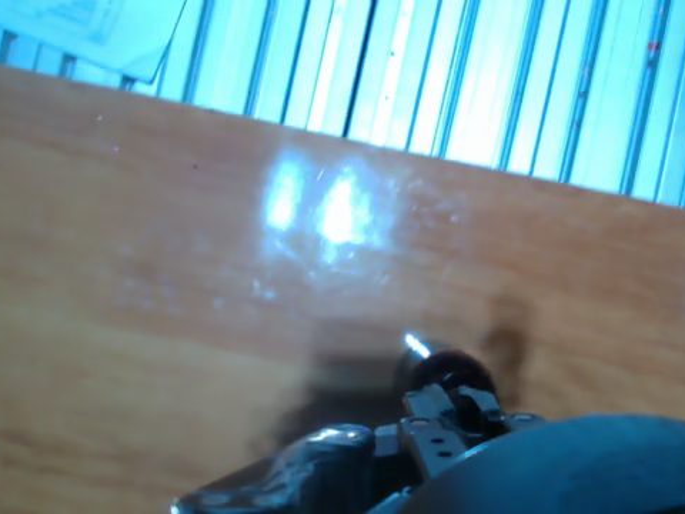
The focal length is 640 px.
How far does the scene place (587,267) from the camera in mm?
460

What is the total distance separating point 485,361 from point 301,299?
137mm

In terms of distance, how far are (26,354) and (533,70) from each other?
41.1 centimetres

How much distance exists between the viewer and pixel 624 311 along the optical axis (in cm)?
45.9

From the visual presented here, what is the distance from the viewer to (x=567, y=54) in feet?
1.53

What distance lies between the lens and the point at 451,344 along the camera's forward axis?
456 mm

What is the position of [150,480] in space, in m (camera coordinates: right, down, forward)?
(-0.133, 0.155, 0.448)

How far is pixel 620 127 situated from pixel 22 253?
0.43m

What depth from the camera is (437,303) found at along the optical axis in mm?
457

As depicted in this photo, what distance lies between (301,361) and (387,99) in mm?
197

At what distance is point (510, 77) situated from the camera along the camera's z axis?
1.531ft

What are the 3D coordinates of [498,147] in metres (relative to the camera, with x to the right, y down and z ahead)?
(0.112, -0.078, 0.465)

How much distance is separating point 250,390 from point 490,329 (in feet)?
0.57

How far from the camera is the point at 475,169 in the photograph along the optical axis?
1.512ft

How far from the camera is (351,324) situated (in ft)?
1.49

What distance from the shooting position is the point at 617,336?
1.502 feet

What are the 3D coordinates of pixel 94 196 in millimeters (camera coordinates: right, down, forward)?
(-175, -43, 456)
